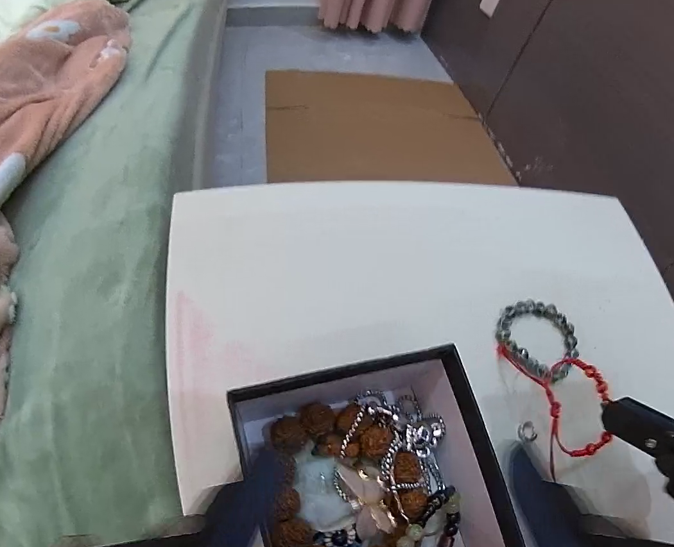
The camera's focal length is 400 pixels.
Ranking point [401, 325] and point [414, 451] by depth, the farther comes out as point [401, 325].
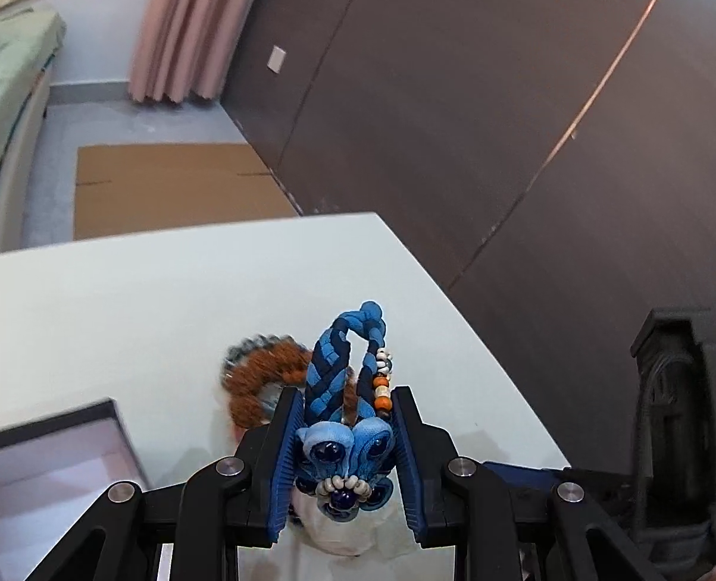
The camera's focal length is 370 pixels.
Ranking point [147, 150] and the white table at [102, 305] by depth, the farther comes out as point [147, 150].
